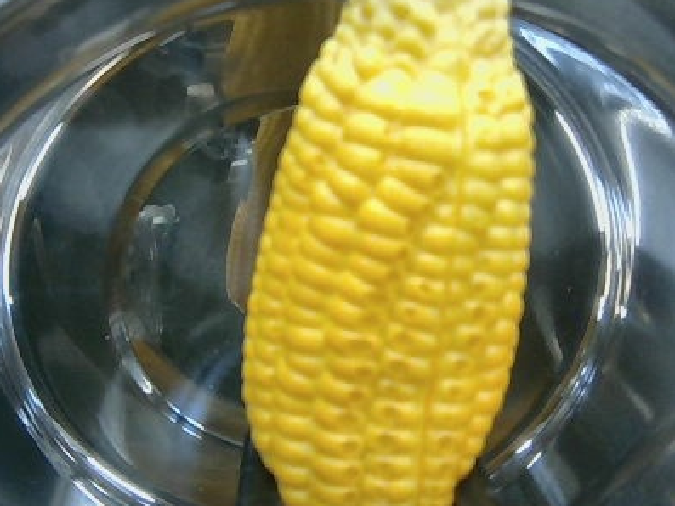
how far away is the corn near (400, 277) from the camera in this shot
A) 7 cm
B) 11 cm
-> B) 11 cm
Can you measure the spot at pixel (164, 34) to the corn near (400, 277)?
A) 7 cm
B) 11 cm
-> A) 7 cm
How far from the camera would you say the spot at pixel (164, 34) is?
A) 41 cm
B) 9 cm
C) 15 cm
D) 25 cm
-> C) 15 cm
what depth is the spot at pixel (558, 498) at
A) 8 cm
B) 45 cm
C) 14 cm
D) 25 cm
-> D) 25 cm
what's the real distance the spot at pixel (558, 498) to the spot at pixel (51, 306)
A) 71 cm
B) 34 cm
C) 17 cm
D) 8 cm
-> C) 17 cm
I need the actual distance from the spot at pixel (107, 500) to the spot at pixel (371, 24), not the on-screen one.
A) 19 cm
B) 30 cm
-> A) 19 cm
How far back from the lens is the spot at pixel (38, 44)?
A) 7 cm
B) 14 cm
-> B) 14 cm
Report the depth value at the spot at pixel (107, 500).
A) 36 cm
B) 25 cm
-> B) 25 cm
